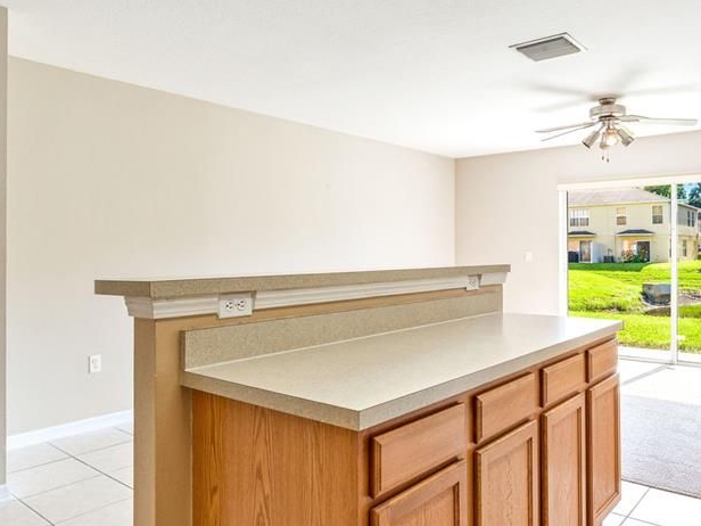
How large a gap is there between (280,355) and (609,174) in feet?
17.4

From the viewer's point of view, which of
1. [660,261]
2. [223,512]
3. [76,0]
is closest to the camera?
[223,512]

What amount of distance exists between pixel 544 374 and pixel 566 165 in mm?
5009

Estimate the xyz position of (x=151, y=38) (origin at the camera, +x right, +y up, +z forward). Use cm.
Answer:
(-109, 126, 327)

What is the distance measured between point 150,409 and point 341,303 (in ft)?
2.32

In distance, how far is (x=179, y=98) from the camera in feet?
14.6

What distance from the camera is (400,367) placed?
1559mm

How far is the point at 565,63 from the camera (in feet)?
11.1

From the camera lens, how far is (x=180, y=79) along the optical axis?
4023mm

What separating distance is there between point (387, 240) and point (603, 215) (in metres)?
2.48

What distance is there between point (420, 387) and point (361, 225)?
477 centimetres

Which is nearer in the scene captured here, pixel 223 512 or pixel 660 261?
pixel 223 512

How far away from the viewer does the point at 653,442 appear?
11.1 ft

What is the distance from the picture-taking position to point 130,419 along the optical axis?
14.1ft

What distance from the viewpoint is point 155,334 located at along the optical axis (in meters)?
1.51

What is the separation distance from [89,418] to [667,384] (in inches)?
183

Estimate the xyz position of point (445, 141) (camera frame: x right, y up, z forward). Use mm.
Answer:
(1052, 1326, 6072)

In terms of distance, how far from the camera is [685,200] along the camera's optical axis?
5.51 m

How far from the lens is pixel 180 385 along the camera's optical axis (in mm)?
1565

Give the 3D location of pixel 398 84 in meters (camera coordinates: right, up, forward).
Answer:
(0.36, 1.28, 4.01)

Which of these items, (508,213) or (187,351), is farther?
(508,213)

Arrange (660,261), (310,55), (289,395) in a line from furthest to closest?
1. (660,261)
2. (310,55)
3. (289,395)

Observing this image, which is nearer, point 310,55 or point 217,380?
point 217,380
